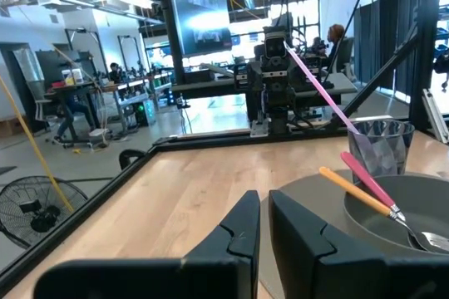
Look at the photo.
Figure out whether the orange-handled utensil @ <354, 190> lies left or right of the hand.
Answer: Right, as far as I can tell.
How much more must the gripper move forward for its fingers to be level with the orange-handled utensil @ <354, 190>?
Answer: About 20.4 cm, forward only.
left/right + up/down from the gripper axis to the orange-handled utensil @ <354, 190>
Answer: It's 13.7 cm to the right and 10.4 cm down in the gripper's frame.
